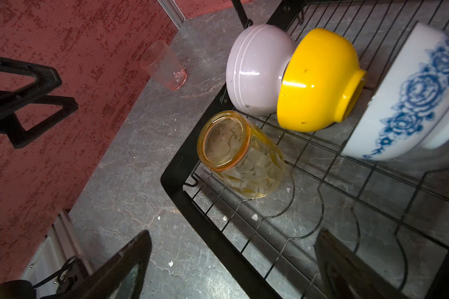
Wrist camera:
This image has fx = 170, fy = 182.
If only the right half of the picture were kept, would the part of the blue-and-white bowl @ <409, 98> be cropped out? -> No.
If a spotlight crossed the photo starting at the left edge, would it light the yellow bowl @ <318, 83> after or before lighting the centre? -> After.
